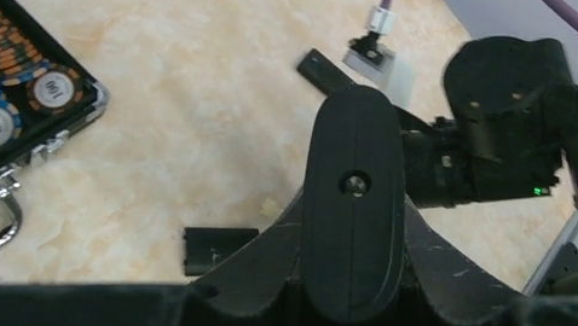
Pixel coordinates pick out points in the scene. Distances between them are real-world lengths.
measured distance the spot at pixel x=444, y=140 to the spot at pixel x=61, y=156 = 11.3 inches.
measured distance the spot at pixel x=149, y=231 to the spot at pixel x=47, y=139 = 3.9 inches.
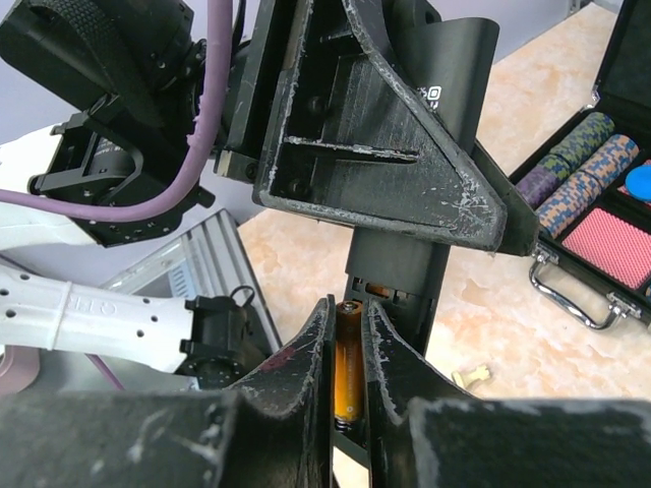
measured distance the spot at pixel x=460, y=111 to the spot at pixel x=536, y=89 = 24.4 inches.
measured distance the spot at pixel x=516, y=68 to the spot at pixel x=290, y=392 = 29.7 inches.
